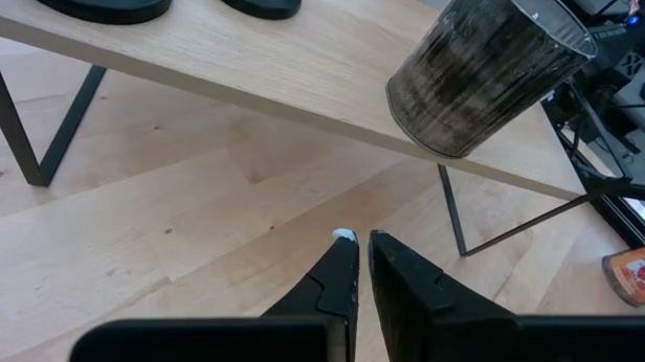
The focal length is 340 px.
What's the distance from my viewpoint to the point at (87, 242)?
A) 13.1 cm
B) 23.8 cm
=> B) 23.8 cm
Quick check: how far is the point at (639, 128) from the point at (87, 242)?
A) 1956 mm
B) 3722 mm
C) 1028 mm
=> C) 1028 mm
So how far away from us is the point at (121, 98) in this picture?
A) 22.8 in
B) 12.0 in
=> B) 12.0 in
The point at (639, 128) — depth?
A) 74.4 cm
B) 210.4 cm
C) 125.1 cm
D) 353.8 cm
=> A) 74.4 cm
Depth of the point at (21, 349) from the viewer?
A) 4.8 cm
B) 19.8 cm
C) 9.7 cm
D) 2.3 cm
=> B) 19.8 cm
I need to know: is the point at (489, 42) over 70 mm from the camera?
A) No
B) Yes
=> B) Yes
